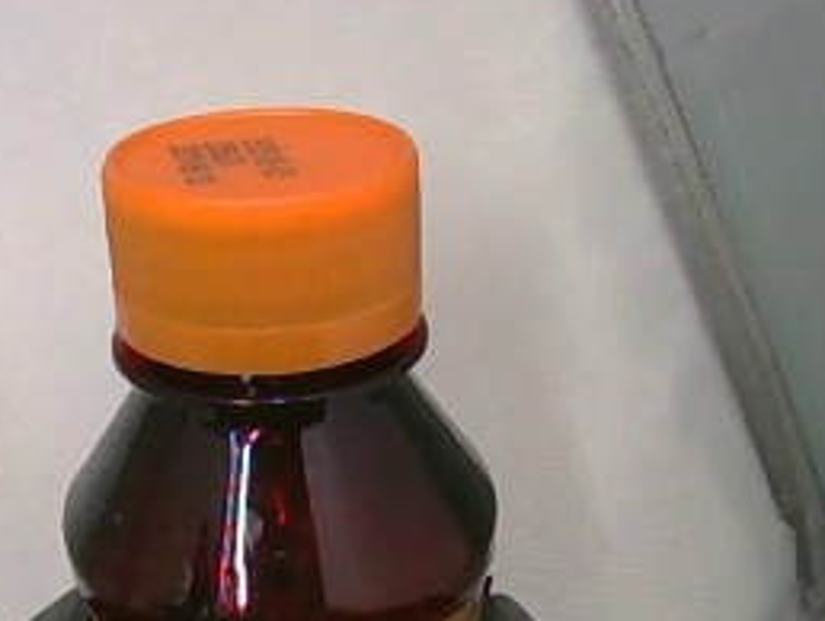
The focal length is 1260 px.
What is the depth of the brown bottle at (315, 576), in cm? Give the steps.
True size: about 3.9 cm
Opposite edges: (78, 576), (484, 576)
Size in the image = 484 - 78 = 406 px
Distance = focal length * true size / size in the image = 1260 * 3.9 / 406 = 12.1 cm
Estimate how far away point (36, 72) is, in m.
0.194
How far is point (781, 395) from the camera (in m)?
0.199
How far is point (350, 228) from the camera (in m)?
0.104
